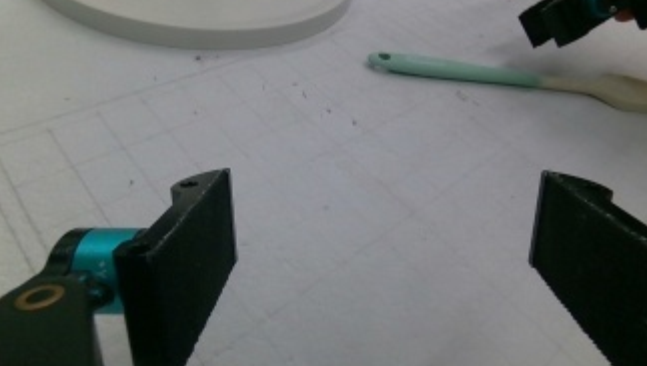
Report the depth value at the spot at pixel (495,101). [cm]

I'd say 25.1 centimetres.

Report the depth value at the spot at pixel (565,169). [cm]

I'd say 22.0 centimetres.

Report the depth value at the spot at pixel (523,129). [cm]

I'd say 23.7 centimetres.

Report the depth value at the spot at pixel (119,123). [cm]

I'd say 19.2 centimetres.

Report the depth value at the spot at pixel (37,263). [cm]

I'd say 14.5 centimetres.

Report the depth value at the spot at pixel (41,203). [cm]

I'd say 16.0 centimetres.

